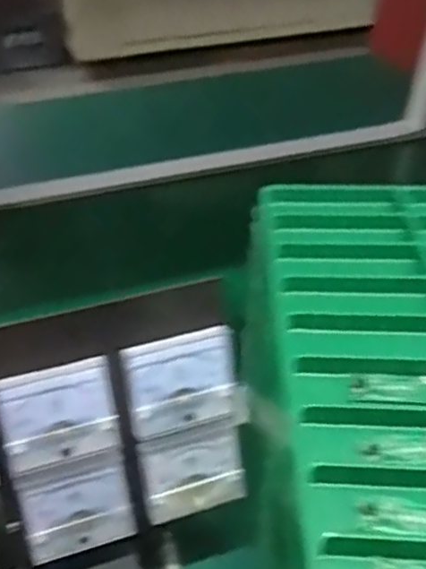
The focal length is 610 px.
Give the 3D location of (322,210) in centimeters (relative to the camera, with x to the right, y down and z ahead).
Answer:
(9.2, -6.3, 53.8)

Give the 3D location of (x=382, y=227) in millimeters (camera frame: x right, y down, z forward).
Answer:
(139, -46, 524)

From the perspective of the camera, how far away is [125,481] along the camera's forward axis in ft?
1.213

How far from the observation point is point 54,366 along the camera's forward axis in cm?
33.7

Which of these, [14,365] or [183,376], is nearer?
[14,365]

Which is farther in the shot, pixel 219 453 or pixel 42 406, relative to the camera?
pixel 219 453

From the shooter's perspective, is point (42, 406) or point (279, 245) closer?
point (42, 406)

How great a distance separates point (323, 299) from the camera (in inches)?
17.75

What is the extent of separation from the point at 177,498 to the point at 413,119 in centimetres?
80.8

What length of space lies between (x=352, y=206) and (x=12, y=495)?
14.27 inches

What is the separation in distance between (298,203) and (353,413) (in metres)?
0.223

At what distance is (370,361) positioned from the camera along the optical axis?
40.9 cm

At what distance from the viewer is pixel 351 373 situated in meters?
0.402

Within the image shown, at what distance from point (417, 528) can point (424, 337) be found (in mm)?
144

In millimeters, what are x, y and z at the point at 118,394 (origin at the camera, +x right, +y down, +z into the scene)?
(-56, 65, 354)

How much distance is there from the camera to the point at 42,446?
1.104 feet

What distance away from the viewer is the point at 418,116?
39.50 inches

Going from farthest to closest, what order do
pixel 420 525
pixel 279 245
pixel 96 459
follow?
pixel 279 245
pixel 96 459
pixel 420 525

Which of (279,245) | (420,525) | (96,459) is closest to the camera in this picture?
(420,525)

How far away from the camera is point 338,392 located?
0.391 metres

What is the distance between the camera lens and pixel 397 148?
106.5cm

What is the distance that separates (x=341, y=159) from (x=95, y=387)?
783 millimetres

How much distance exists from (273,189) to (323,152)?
1.609 feet
